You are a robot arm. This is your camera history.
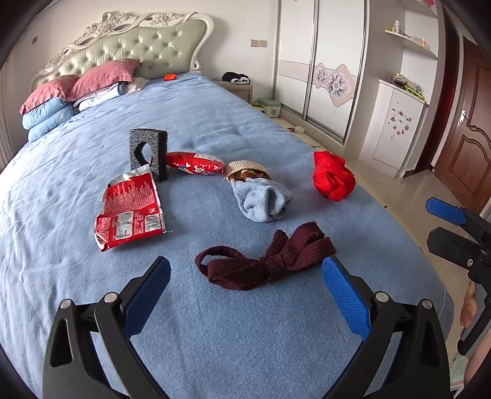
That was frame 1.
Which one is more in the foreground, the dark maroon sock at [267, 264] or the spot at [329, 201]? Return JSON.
{"value": "dark maroon sock at [267, 264]"}
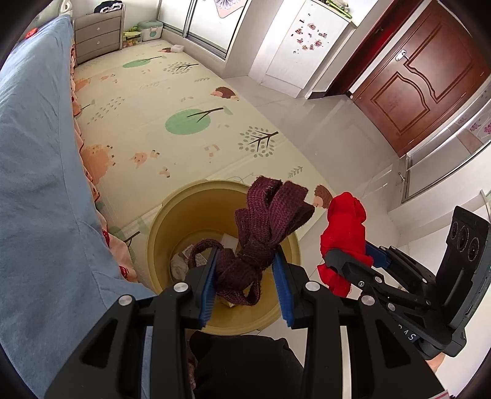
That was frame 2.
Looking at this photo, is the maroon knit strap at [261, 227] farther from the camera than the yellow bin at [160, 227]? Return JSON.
{"value": false}
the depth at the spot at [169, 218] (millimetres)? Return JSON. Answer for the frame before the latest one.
{"value_mm": 187}
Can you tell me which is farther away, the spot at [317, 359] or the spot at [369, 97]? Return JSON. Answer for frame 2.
{"value": "spot at [369, 97]"}
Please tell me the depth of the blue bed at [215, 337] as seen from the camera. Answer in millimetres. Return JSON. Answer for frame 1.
{"value_mm": 106}
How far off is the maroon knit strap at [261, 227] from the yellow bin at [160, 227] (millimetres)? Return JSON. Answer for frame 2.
{"value_mm": 260}
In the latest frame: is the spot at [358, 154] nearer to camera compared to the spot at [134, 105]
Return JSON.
{"value": false}
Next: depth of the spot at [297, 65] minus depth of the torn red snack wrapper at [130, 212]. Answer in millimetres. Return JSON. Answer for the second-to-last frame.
{"value_mm": 1289}
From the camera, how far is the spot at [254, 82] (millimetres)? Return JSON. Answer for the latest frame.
{"value_mm": 1104}
